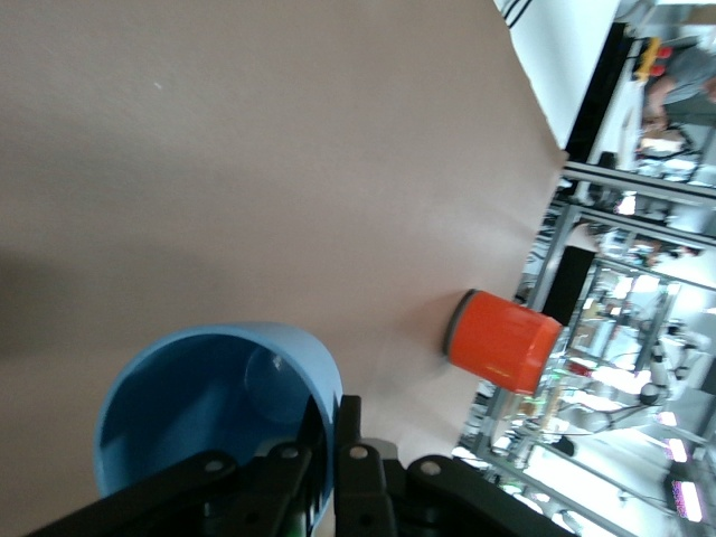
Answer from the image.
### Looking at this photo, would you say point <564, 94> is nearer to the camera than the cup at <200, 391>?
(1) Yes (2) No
2

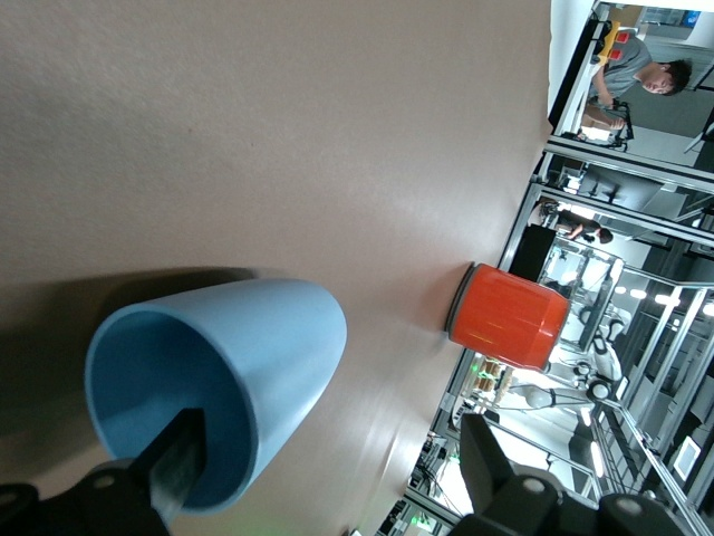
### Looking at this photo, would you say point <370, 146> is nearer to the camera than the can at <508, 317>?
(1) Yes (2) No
1

